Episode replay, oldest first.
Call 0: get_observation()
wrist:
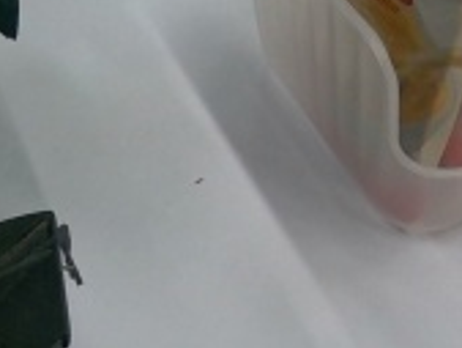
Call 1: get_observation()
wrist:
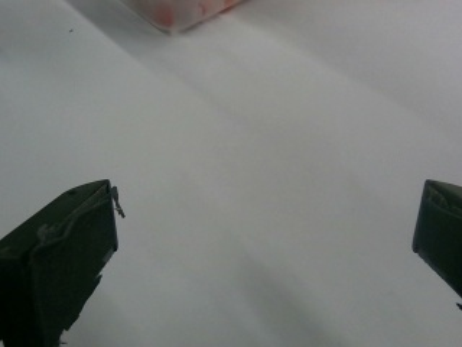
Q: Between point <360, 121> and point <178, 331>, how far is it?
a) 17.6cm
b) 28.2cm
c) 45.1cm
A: a)
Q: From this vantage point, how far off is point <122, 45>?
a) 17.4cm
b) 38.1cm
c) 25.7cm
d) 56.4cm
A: c)
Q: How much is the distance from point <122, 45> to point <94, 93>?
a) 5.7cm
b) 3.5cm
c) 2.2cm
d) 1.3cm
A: a)
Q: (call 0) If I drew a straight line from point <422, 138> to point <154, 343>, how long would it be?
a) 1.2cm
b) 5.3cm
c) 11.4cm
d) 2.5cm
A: c)
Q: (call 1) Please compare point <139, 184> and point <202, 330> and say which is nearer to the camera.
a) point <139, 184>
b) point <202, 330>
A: b)
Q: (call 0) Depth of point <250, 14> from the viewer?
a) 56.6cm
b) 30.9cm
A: b)
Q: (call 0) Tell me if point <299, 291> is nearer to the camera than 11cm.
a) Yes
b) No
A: b)
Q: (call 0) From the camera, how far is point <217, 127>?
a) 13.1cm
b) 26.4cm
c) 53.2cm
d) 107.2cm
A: b)
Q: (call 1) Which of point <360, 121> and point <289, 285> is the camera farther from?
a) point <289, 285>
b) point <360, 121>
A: b)
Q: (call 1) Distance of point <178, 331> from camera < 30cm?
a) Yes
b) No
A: a)
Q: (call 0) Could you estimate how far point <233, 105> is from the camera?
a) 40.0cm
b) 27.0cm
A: b)
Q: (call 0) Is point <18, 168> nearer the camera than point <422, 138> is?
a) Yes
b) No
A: b)
